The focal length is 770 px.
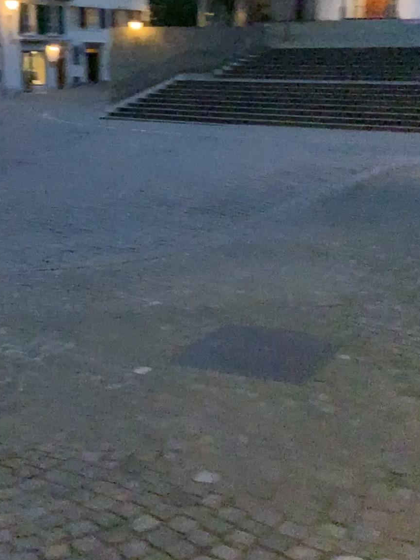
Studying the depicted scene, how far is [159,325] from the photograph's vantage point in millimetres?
4977

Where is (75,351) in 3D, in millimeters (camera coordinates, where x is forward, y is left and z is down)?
(4558, 791, 420)

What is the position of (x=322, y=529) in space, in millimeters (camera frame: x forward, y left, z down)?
(2664, -366, 815)

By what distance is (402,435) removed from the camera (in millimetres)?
3404

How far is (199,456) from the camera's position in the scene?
3198 mm

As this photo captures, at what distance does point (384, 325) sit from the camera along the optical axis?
4860 millimetres

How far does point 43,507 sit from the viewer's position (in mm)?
2735

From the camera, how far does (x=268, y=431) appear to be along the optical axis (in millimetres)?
3459

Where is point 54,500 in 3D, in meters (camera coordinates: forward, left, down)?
(2.79, 0.55, 0.78)

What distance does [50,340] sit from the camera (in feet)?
15.6

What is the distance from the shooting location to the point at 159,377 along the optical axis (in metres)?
4.14

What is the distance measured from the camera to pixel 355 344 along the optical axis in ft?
15.0
